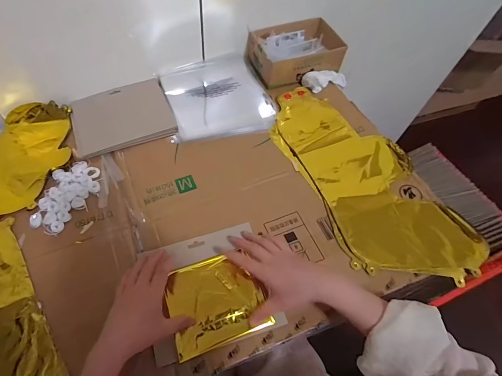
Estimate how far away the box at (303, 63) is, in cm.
69.9
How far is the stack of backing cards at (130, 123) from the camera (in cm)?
64.5
